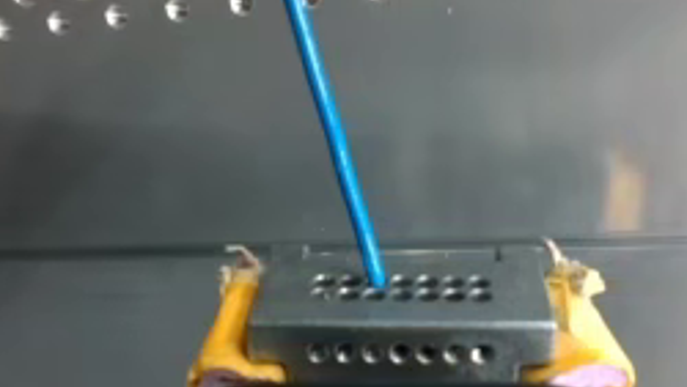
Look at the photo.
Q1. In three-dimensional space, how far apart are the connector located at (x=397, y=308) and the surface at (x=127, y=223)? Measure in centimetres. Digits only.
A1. 16.8

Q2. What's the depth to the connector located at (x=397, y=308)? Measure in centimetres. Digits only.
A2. 11.3

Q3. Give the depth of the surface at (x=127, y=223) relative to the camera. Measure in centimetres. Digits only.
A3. 26.3

